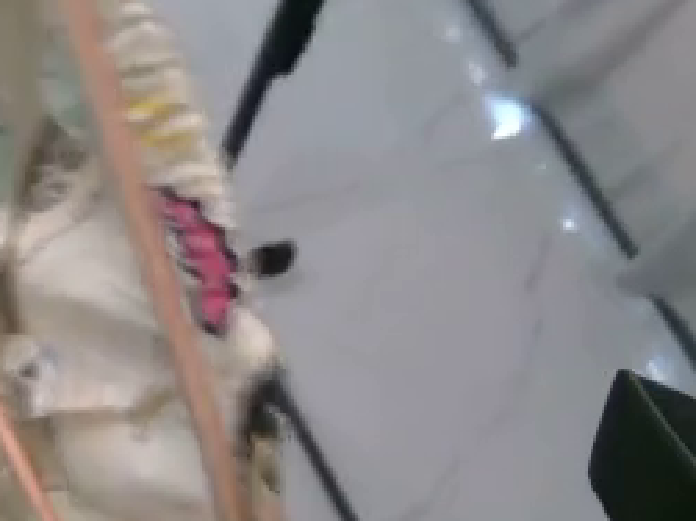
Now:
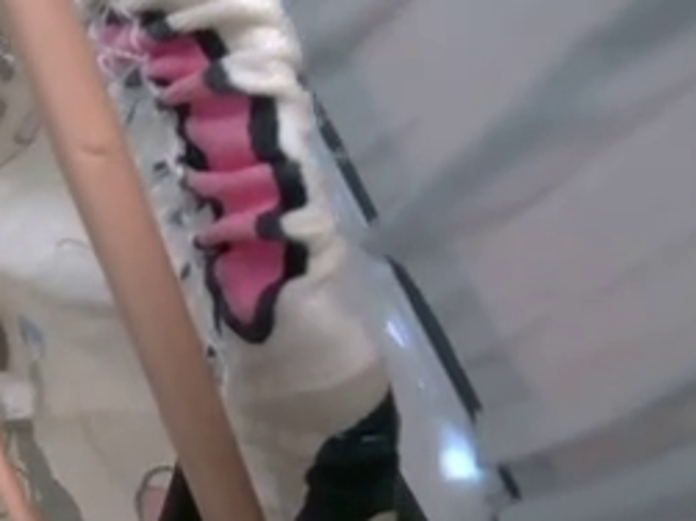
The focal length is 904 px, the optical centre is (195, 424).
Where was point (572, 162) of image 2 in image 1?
out of view
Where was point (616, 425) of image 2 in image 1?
out of view
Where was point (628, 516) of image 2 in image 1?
out of view
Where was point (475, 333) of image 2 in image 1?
out of view
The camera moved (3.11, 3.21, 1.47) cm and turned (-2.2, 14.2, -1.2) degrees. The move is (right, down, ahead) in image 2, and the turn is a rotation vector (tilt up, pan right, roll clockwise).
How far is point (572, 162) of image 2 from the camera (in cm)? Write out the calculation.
In image 1: out of view, so can't triangulate
Depth ≈ 132.9 cm
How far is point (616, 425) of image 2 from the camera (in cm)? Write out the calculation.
In image 1: out of view, so can't triangulate
Depth ≈ 132.1 cm
